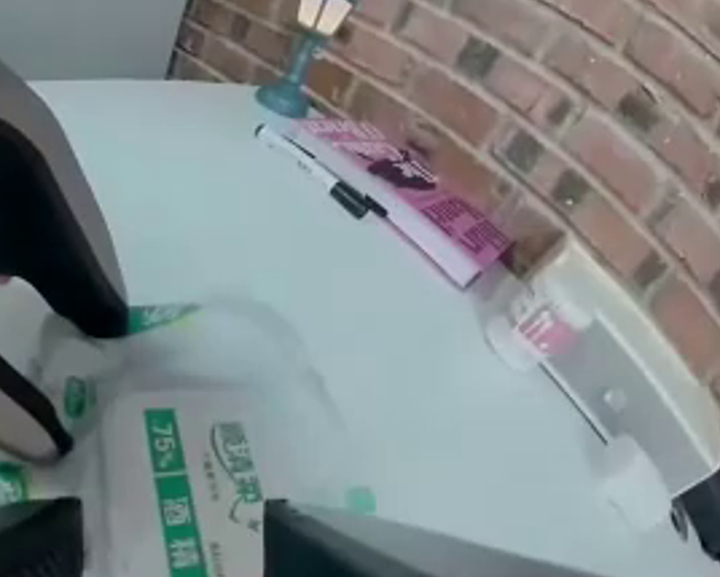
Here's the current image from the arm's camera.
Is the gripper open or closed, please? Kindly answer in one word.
Open

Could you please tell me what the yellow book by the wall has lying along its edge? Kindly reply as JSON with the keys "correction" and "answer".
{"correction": "The book-like item by the wall is pink, not yellow.", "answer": "A white and black marker pen"}

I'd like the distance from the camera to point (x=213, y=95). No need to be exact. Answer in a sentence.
Along the camera's viewing axis, point (x=213, y=95) is 45 centimeters out.

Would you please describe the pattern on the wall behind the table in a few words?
Reddish-brown bricks with pale mortar

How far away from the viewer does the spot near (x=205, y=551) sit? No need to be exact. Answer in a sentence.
The range from the camera to the spot near (x=205, y=551) is 10 centimeters.

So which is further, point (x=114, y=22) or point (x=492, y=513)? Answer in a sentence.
Of point (x=114, y=22) and point (x=492, y=513), the camera is farther from point (x=114, y=22).

